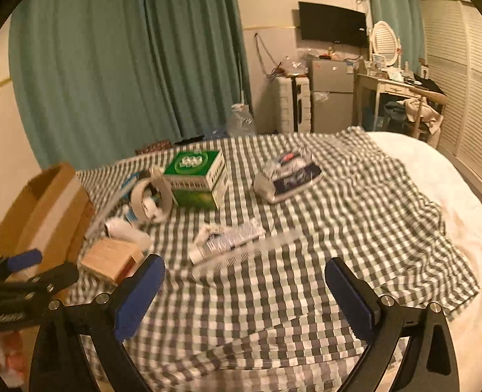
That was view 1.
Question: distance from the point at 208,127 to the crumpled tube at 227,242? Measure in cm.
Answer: Just about 199 cm.

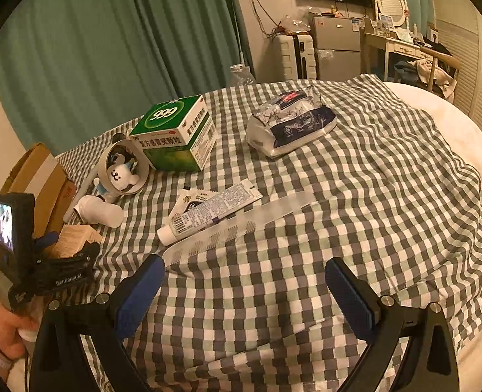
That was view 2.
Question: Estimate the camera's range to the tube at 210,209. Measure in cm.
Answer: It's 20 cm away.

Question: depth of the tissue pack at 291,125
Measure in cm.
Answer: That's 23 cm.

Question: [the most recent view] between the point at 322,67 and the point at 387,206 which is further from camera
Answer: The farther one is the point at 322,67.

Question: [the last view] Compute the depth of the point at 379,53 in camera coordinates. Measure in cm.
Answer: It's roughly 106 cm from the lens.

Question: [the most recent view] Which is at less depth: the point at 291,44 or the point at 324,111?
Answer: Pretty sure it's the point at 324,111.

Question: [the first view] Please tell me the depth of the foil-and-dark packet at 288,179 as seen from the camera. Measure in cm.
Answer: Roughly 32 cm.

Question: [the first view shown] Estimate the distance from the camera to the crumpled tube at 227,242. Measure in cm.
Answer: Roughly 27 cm from the viewpoint.

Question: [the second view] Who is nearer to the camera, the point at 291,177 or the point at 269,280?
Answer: Looks like the point at 269,280.

